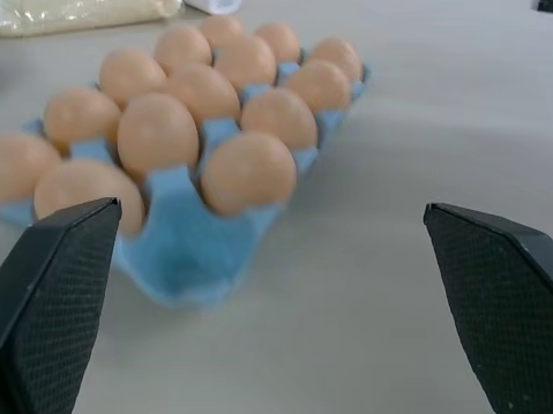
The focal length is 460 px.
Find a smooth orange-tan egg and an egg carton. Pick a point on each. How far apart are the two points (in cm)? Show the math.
Smooth orange-tan egg: pixel (251, 168), depth: about 19.9 cm
Egg carton: pixel (189, 257), depth: about 18.7 cm
Gap in the image plane: about 4.5 cm
Depth gap = 19.9 - 18.7 = 1.2 cm
Straight-line distance = sqrt(gap in the image plane^2 + depth gap^2) = sqrt(4.5^2 + 1.2^2) = 4.7 cm
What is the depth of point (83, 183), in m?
0.18
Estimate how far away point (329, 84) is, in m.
0.26
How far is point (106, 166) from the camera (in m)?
0.20
